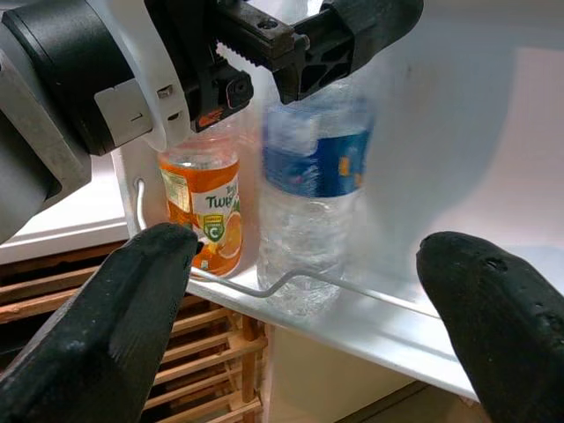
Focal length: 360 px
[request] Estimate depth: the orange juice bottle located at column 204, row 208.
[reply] approx. 24.1cm
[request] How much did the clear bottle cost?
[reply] Can't tell from the photo.
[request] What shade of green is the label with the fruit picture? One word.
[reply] Orange
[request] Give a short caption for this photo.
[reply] A robot gripper reaches toward two plastic bottles on a white shelf.
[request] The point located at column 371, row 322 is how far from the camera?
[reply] approx. 23.4cm
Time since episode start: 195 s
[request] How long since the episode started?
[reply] 195 seconds
